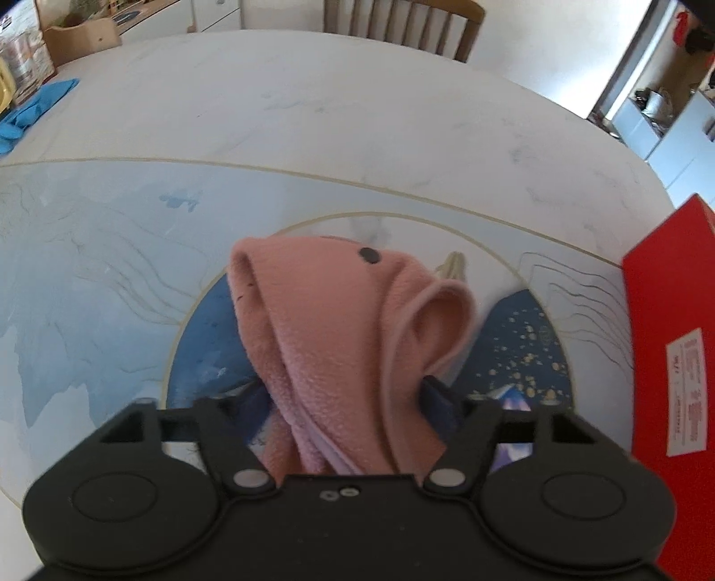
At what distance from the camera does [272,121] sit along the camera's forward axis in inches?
9.84

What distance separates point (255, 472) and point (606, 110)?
320.7 cm

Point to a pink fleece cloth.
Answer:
(330, 322)

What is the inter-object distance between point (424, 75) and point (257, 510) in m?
0.415

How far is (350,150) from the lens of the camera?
24.1cm

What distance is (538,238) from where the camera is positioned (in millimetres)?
227

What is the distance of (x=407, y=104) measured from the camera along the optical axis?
0.918 feet

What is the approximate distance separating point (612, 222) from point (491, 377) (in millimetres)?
239

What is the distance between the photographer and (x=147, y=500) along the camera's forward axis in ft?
0.151

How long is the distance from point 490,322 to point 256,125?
23.9 centimetres

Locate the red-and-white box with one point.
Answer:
[670, 313]

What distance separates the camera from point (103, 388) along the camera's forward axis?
149 mm

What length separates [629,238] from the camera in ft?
0.824

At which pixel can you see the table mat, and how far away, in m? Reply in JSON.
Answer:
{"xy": [90, 250], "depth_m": 0.183}

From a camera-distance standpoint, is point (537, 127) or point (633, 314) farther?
point (537, 127)

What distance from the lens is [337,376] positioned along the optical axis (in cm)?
12.4

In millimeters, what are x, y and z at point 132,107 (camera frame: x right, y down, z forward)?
(-239, -215, 256)

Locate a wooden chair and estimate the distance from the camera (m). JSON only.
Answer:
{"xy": [402, 22], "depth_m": 0.707}

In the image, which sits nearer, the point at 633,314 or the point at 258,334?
the point at 258,334

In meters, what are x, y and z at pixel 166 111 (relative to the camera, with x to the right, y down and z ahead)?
(-0.185, -0.193, 0.252)

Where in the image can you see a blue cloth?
(35, 111)

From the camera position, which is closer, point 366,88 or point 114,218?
point 114,218
